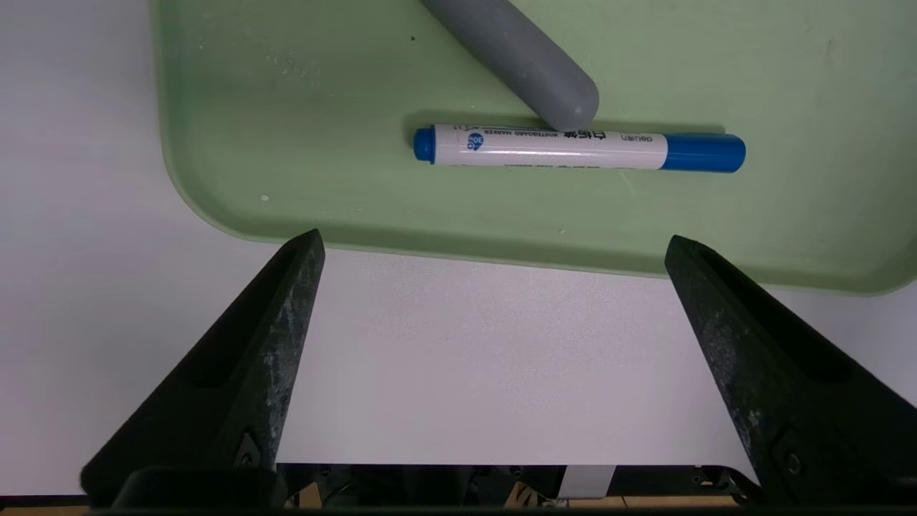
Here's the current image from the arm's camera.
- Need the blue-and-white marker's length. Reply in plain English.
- Physically, the blue-and-white marker is about 5.8 inches in length.
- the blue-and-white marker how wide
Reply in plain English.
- Side to side, the width of the blue-and-white marker is about 0.6 inches.
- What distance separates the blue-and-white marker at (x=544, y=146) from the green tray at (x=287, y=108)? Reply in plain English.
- The distance of the blue-and-white marker from the green tray is about 4.1 inches.
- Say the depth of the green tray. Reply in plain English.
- The distance from the camera to the green tray is 7.2 inches.
